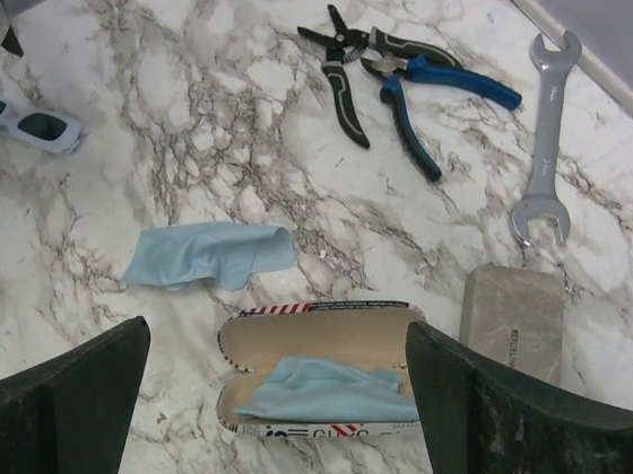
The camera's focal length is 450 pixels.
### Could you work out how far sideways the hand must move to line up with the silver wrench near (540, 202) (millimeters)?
Right 220 mm.

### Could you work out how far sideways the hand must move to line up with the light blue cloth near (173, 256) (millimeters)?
Left 98 mm.

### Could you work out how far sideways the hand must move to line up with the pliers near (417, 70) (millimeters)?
Right 127 mm.

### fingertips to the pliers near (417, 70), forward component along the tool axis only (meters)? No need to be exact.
0.34 m.

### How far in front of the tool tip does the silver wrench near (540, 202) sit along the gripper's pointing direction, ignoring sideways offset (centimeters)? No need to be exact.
21 cm.

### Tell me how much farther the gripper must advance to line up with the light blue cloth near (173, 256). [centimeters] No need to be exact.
18 cm.

